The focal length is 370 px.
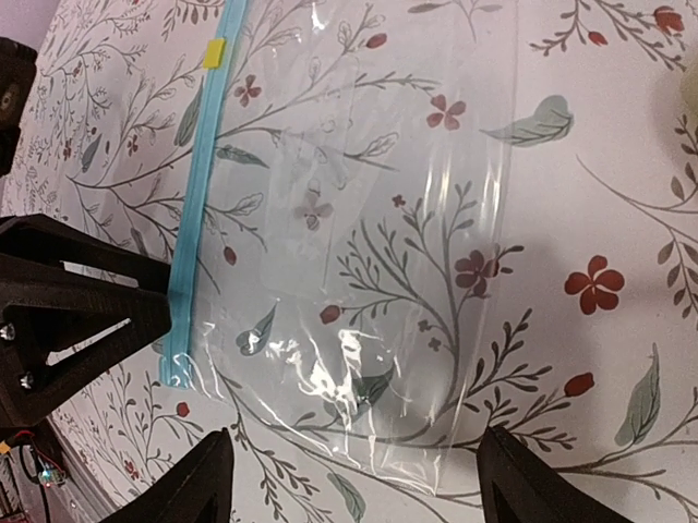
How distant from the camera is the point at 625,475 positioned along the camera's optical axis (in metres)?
0.08

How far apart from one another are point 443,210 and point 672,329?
80 millimetres

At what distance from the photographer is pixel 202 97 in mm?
152

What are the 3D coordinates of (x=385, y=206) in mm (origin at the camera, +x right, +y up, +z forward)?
(11, 17, 116)

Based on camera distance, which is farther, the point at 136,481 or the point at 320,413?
the point at 136,481

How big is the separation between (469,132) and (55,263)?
17.7 centimetres

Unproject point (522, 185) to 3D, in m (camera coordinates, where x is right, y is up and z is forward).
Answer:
(0.049, 0.021, 0.098)

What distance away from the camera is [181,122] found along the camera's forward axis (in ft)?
0.52

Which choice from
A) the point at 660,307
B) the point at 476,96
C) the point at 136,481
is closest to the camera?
the point at 660,307

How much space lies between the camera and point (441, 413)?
0.11 m

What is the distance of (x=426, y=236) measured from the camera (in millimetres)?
110

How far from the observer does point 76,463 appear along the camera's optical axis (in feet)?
0.78

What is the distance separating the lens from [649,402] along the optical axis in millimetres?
80

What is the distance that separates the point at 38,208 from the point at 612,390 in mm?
401

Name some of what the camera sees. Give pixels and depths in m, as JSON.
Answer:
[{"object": "zip-top bag", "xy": [360, 207], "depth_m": 0.119}]

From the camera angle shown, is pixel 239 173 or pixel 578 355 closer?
pixel 578 355

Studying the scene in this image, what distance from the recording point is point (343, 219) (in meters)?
0.12

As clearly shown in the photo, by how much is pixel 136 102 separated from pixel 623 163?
0.756 ft
